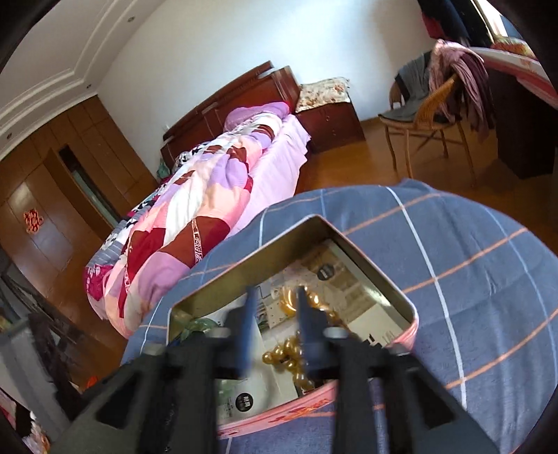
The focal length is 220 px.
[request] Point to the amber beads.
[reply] (289, 353)
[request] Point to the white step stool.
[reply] not in the image
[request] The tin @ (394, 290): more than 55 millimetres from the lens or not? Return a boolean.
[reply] true
